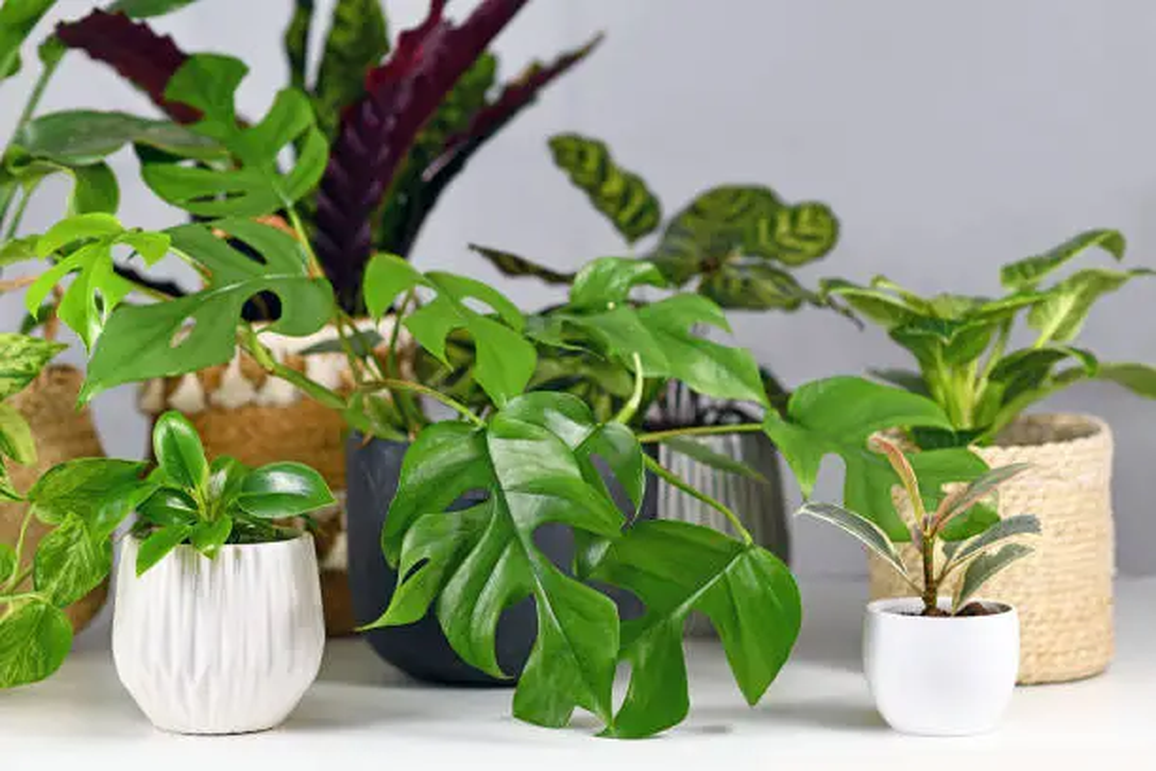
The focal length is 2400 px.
Measure the green leaf at [510, 554] to the dark gray ceramic pot at [380, 579], straight line. 16cm
is the camera less than 51cm away from the small white ceramic pot at [220, 635] nope
More than 280cm between the camera and the dark gray ceramic pot at [380, 579]? nope
Which of the plant in gray pot at [724, 274] and the green leaf at [510, 554] is at the front, depth-wise? the green leaf
I want to know how far the spot at [537, 146] is from the camera. 174cm
Camera-to-woven basket planter at [276, 435] range? 144cm
